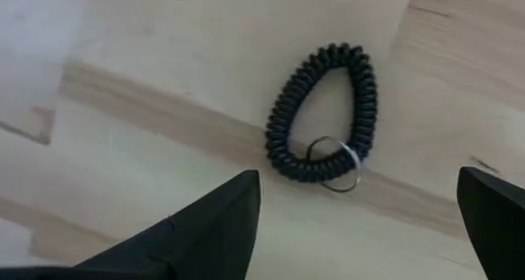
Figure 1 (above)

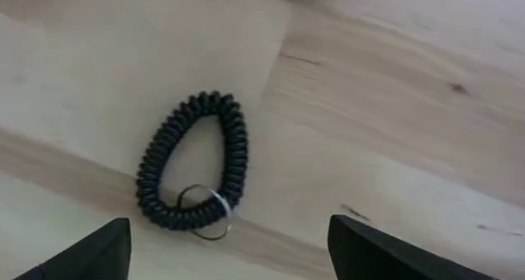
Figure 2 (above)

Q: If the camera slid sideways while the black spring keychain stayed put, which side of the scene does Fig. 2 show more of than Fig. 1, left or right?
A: right
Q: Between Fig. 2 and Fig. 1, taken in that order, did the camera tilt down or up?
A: down
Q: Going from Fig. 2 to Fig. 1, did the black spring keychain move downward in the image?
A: no
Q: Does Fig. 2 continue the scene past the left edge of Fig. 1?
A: no
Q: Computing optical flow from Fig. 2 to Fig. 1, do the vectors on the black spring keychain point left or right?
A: right
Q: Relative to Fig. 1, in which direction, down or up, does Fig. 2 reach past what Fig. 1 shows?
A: up
